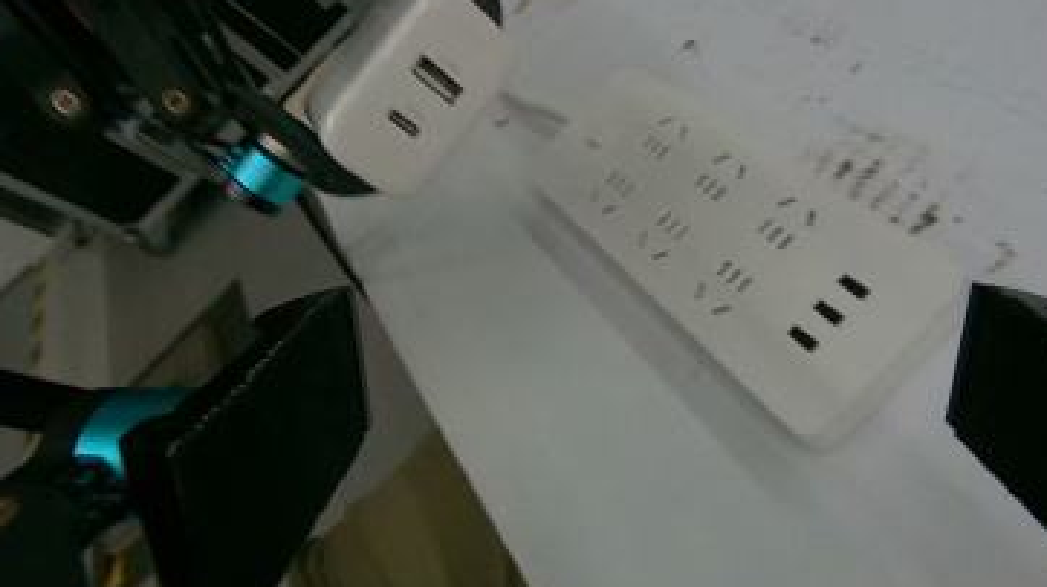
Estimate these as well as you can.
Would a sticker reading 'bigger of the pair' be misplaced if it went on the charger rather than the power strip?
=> yes
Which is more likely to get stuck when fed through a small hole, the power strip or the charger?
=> the power strip
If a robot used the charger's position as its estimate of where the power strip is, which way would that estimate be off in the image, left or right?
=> left
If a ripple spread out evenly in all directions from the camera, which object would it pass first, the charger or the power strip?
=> the charger
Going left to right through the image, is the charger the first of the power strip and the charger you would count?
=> yes
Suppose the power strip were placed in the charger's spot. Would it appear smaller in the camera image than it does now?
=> no
